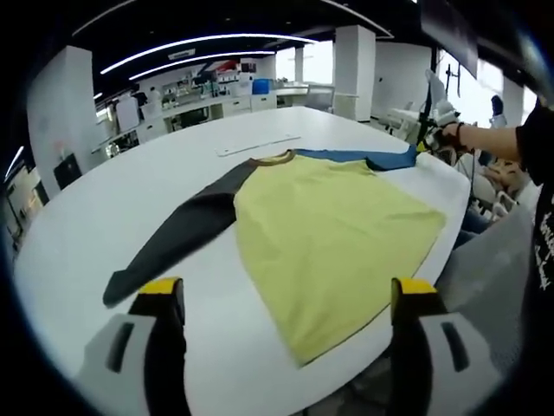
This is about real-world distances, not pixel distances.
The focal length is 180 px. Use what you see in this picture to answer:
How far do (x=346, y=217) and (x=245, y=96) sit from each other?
2418 millimetres

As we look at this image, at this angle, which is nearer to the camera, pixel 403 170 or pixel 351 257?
pixel 351 257

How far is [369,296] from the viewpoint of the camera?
188mm

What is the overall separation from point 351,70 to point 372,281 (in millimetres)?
4773

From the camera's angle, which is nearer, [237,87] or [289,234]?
[289,234]

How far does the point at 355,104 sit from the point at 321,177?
13.208 feet

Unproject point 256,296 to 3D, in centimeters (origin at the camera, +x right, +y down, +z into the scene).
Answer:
(-3.4, 11.1, 19.9)

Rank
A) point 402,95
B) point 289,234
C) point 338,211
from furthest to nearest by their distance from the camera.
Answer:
1. point 402,95
2. point 338,211
3. point 289,234

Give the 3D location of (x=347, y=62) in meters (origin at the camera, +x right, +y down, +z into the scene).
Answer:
(1.526, -3.457, 3.292)

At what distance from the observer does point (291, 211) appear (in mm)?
314

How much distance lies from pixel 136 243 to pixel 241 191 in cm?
23.8

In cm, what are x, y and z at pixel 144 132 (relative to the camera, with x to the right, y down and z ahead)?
(-169.6, -86.8, 158.7)

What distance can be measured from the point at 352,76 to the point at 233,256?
4738mm

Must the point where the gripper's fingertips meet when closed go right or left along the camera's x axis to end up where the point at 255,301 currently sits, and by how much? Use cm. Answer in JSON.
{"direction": "left", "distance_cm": 3.2}

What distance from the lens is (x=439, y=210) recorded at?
308mm

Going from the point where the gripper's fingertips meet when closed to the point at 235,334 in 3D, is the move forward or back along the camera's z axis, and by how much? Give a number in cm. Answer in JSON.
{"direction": "forward", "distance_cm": 3.5}

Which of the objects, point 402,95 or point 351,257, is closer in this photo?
point 351,257

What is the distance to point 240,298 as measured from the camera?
196 millimetres

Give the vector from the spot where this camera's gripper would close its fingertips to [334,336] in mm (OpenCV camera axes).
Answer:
(56, 92, 30)

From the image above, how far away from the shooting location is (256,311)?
0.184 meters

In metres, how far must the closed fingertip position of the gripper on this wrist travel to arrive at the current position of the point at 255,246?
0.138

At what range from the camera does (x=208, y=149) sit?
0.577m

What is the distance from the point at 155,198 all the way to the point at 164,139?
630mm

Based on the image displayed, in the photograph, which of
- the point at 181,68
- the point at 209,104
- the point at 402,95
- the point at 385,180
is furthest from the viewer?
the point at 181,68

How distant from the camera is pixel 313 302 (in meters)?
0.190

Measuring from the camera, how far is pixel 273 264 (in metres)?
0.233

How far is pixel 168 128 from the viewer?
6.234ft
